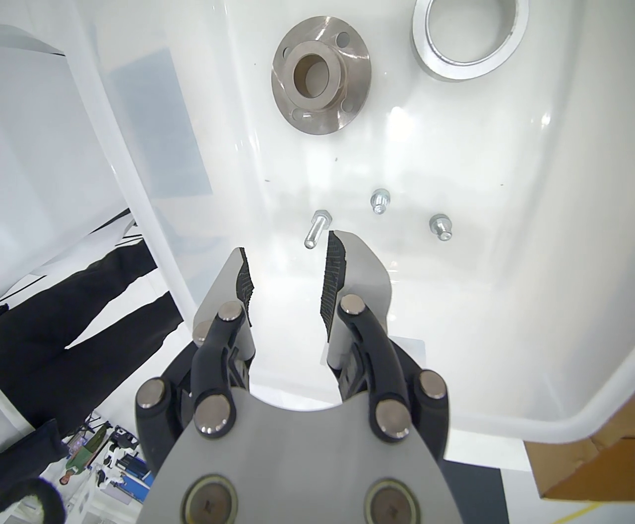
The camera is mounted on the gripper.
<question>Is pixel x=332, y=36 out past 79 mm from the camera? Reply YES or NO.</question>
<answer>YES.</answer>
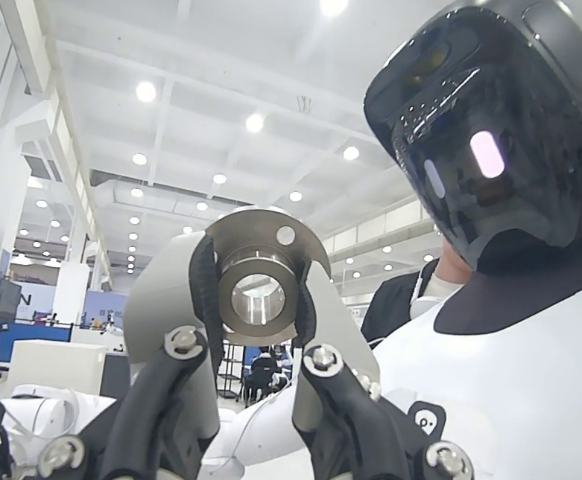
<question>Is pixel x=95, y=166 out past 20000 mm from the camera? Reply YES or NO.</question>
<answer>NO.</answer>
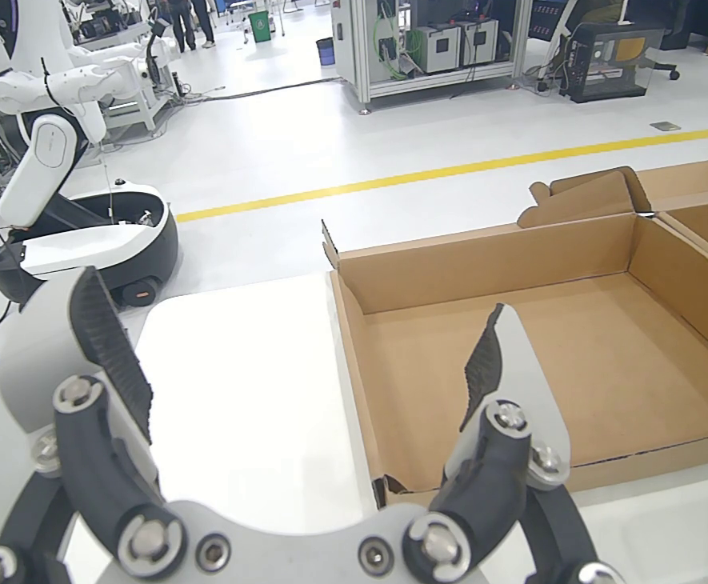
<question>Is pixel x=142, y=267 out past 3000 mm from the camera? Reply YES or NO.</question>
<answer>NO.</answer>
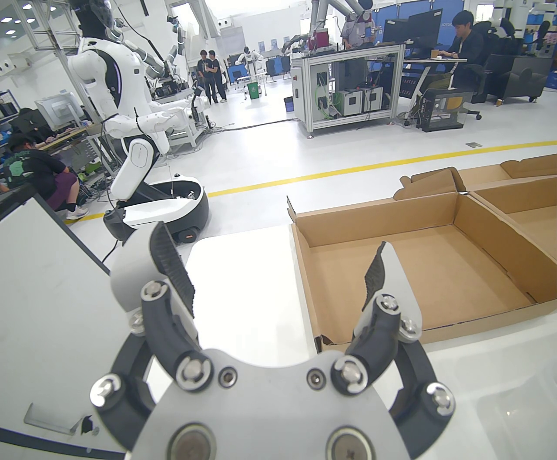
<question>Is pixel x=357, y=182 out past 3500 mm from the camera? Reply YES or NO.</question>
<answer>NO.</answer>
